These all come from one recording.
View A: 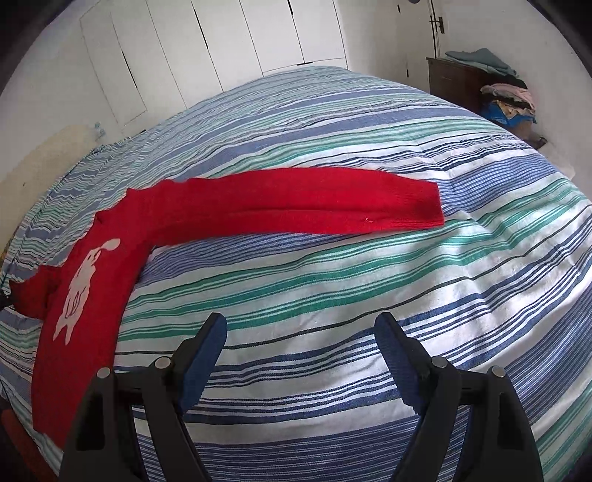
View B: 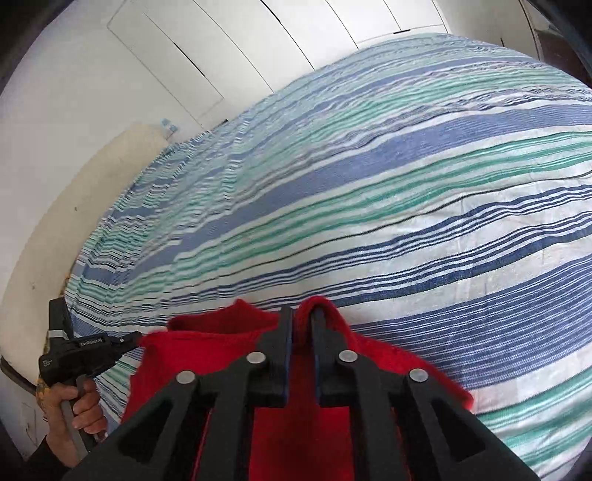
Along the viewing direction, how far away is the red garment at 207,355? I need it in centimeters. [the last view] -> 17.0 centimeters
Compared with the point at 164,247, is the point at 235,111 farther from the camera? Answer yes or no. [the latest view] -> yes
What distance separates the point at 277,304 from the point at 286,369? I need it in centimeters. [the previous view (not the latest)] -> 5.2 centimeters
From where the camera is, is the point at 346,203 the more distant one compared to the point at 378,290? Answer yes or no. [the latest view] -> yes
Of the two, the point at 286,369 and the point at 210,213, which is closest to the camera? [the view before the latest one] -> the point at 286,369
